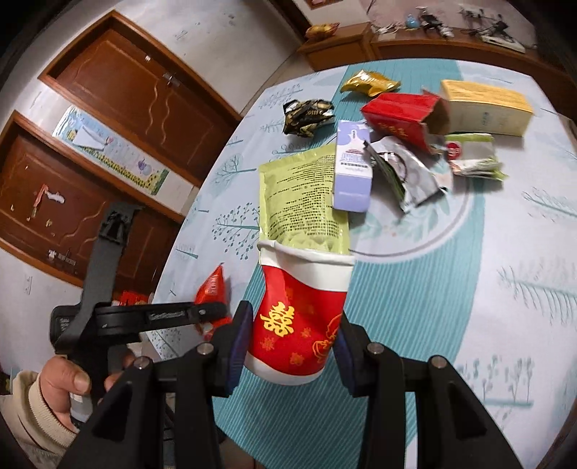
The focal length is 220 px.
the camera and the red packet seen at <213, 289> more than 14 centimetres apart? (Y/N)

Y

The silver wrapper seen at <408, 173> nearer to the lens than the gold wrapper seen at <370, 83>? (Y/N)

Y

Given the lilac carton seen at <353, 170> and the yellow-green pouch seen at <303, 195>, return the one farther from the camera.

the yellow-green pouch

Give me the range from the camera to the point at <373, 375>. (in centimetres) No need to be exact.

7 centimetres

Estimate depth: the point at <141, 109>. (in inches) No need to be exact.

52 inches

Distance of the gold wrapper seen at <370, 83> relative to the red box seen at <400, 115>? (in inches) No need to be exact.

5 inches

